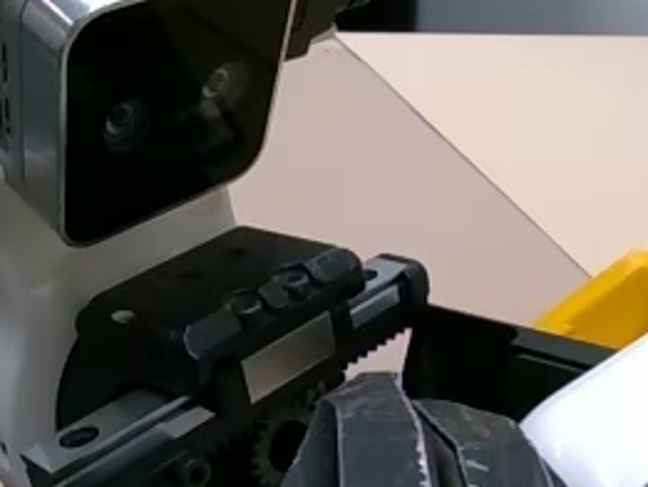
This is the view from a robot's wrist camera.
1. checking depth order, the surface at (145, 311) or the surface at (559, 212) nearer the camera?
(A) the surface at (145, 311) (B) the surface at (559, 212)
A
2. Which is nearer to us in this shot, the surface at (155, 485) or the surface at (269, 259)?
(A) the surface at (269, 259) (B) the surface at (155, 485)
B
3. If I drew a straight line from the surface at (559, 212) to the surface at (366, 406), how long would it be?
(A) 20.1 inches (B) 9.8 inches
A
4. what is distance of the surface at (530, 311) to the camera
(A) 18.7 inches (B) 31.0 inches
A
5. Of the two, the surface at (274, 450) and the surface at (366, 406), which one is farther back?
(A) the surface at (366, 406) (B) the surface at (274, 450)
B
6. Measure how far the surface at (530, 311) and the surface at (274, 450) are from each other.
(A) 7.7 inches (B) 22.6 inches (C) 13.2 inches
C
7. Distance of the surface at (269, 259) relative to the surface at (155, 485)?
(A) 2.8 inches (B) 1.8 inches (C) 1.1 inches
B
